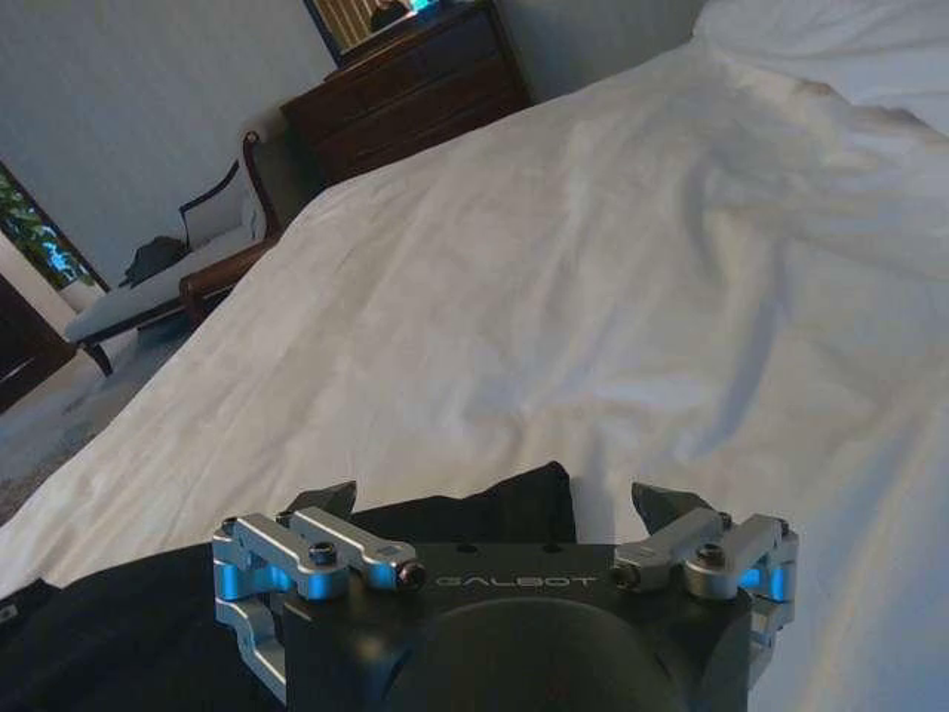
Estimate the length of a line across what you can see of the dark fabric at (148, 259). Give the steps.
Real size ≈ 42.0 cm
Edges: (125, 273), (181, 241)
Size in pixels = √((181 − 125)² + (273 − 241)²) = 64 px
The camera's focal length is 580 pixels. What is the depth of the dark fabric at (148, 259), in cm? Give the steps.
Depth = focal length × real size ÷ size in pixels = 580 × 42.0 ÷ 64 = 380.6 cm
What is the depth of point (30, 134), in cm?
361.6
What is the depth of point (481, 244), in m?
0.756
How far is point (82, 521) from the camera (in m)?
0.611
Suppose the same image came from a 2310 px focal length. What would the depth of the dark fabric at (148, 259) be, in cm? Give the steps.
Depth = focal length × real size ÷ size in pixels = 2310 × 42.0 ÷ 64 = 1515.9 cm
